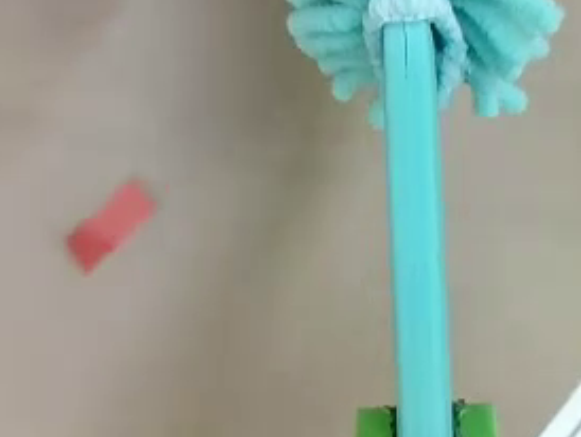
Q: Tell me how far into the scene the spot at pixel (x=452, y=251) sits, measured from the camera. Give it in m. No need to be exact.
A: 0.39 m
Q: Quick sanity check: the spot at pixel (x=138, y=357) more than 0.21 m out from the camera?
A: yep
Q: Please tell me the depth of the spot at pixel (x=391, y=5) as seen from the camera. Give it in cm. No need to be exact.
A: 14 cm
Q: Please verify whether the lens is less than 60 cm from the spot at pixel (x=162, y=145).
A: yep
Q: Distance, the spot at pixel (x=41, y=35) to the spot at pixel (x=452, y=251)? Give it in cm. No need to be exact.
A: 24 cm
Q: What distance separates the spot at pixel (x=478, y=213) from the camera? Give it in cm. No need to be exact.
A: 39 cm
